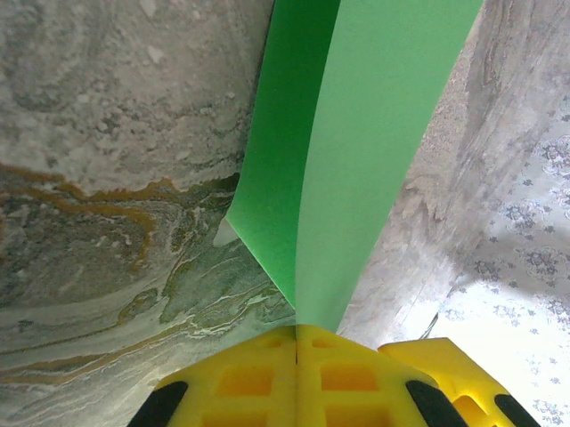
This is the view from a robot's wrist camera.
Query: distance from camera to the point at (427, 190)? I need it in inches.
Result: 8.2
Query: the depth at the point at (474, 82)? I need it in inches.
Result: 6.9
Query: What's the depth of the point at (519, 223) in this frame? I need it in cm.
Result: 59.5
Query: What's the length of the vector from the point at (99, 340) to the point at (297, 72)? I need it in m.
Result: 0.071
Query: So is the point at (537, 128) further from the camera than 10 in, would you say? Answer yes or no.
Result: Yes
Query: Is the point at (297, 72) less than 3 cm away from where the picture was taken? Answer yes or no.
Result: No
